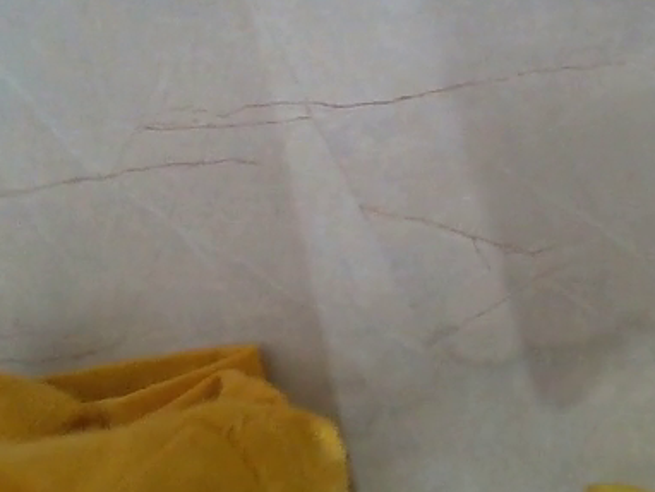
Tell me the distance between the camera and point (x=489, y=306).
[1] 9.6 centimeters
[2] 2.1 centimeters
[3] 4.5 centimeters
Answer: [1]
In terms of depth, which comes first from the camera: point (x=24, y=95) or point (x=516, y=431)?
[1] point (x=516, y=431)
[2] point (x=24, y=95)
Answer: [1]
What's the range from the camera to point (x=86, y=343)?
[1] 8.1 centimeters
[2] 12.2 centimeters
[3] 3.6 centimeters
[4] 5.4 centimeters
Answer: [2]
What's the spatial distance between point (x=638, y=223) and point (x=489, y=306)?
[1] 4.9 centimeters
[2] 2.4 centimeters
[3] 1.1 centimeters
Answer: [2]
If I'm looking through this camera, how far away is point (x=638, y=223)?
[1] 12.7 centimeters
[2] 26.2 centimeters
[3] 18.2 centimeters
[4] 8.8 centimeters
Answer: [4]
Work out how far point (x=297, y=386) is from the camera's viewpoint.
[1] 67.6 centimeters
[2] 10.9 centimeters
[3] 36.8 centimeters
[4] 20.0 centimeters
Answer: [2]
Determine the distance from point (x=24, y=95) to point (x=86, y=343).
[1] 4.4 centimeters
[2] 2.3 centimeters
Answer: [1]
